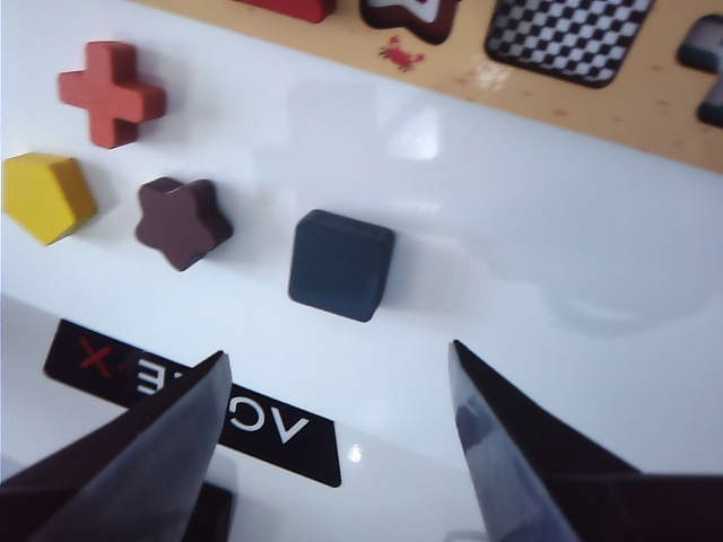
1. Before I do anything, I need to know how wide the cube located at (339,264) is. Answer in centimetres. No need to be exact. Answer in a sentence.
Width-wise, the cube located at (339,264) comes in at 3cm.
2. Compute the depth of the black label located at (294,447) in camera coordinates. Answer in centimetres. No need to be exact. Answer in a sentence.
The estimated depth of the black label located at (294,447) from the camera is 29cm.
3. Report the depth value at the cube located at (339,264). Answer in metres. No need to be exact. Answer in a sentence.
The camera sees the cube located at (339,264) at a depth of 0.17m.
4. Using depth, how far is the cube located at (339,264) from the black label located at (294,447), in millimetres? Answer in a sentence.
The cube located at (339,264) and the black label located at (294,447) are 161mm apart.
